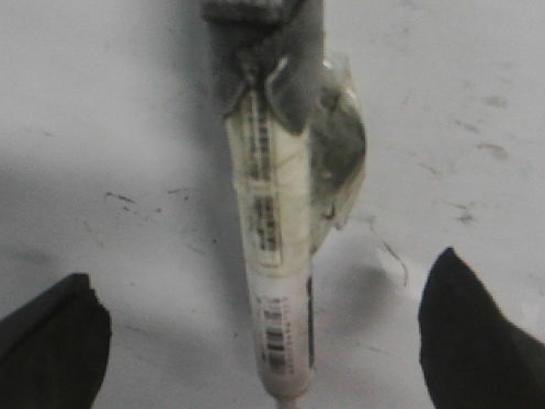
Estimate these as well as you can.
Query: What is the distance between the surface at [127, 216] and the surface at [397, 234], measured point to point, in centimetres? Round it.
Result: The straight-line distance between the surface at [127, 216] and the surface at [397, 234] is 7 cm.
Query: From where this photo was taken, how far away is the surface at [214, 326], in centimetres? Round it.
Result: The range from the camera to the surface at [214, 326] is 16 cm.
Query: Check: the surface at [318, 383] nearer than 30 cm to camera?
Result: yes
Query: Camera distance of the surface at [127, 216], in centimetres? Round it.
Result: In this image, the depth of the surface at [127, 216] is roughly 15 cm.
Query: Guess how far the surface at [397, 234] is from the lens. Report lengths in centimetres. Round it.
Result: Looking through the camera, the surface at [397, 234] is about 14 cm away.
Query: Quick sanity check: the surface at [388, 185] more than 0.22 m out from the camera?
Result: no
